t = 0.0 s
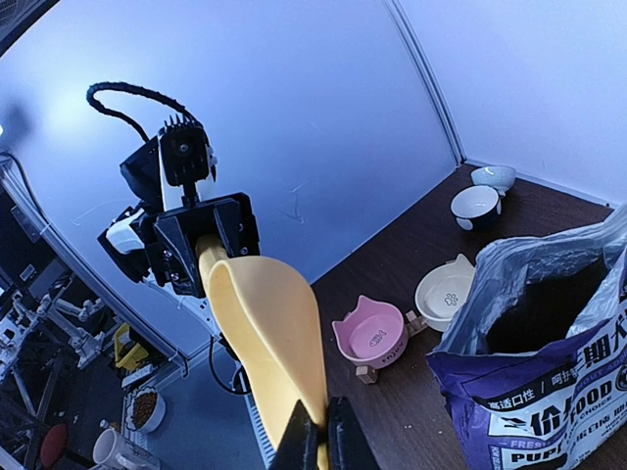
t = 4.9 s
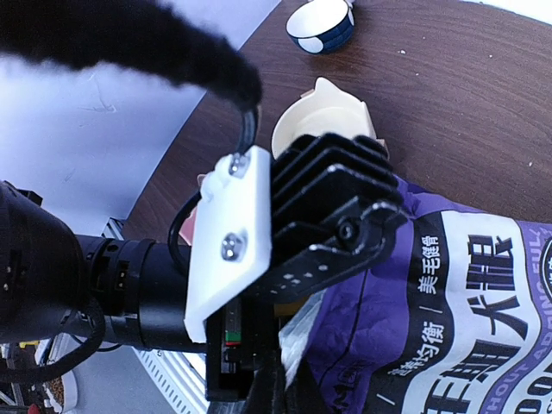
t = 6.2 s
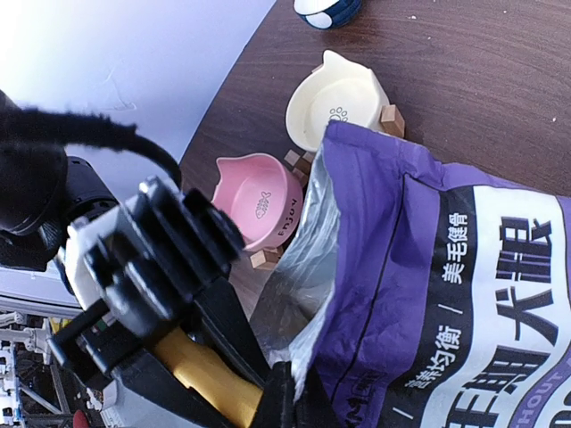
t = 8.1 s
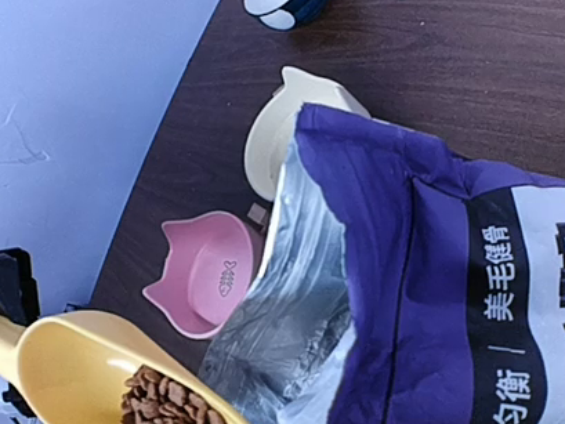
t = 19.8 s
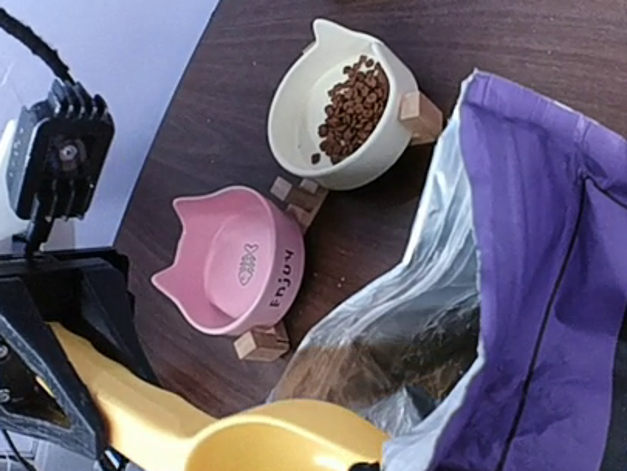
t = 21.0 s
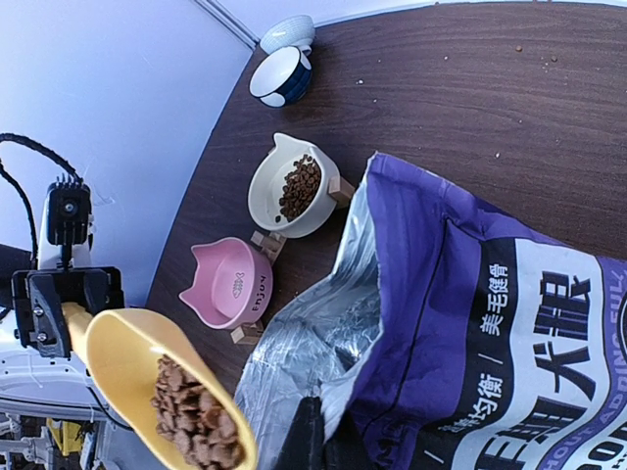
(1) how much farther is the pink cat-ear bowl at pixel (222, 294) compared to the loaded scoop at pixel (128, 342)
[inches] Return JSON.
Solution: {"estimate_in": 12.9}
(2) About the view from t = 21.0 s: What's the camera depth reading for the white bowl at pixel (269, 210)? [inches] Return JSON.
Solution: {"estimate_in": 18.0}
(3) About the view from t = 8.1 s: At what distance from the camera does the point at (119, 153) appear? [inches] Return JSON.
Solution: {"estimate_in": 28.5}
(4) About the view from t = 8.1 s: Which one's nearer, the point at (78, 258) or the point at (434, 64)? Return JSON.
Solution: {"estimate": "point at (434, 64)"}
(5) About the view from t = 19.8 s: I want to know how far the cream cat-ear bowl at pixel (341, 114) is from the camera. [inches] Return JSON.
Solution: {"estimate_in": 16.6}
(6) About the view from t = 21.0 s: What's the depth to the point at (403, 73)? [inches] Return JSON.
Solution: {"estimate_in": 17.2}
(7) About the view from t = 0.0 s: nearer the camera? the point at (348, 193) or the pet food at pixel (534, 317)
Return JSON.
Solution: {"estimate": "pet food at pixel (534, 317)"}
